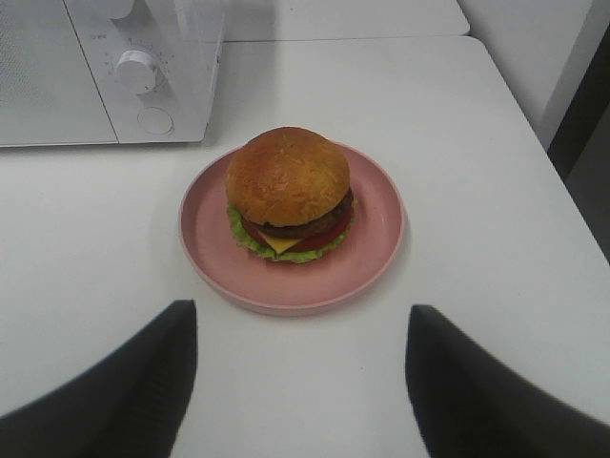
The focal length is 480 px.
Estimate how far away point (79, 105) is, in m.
0.481
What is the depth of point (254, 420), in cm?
33.4
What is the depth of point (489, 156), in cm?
51.0
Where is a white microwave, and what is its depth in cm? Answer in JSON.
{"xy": [106, 67], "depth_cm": 45.0}
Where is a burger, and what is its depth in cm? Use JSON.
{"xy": [288, 191], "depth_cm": 36.6}
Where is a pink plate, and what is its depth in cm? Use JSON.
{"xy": [376, 243], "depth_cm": 43.4}
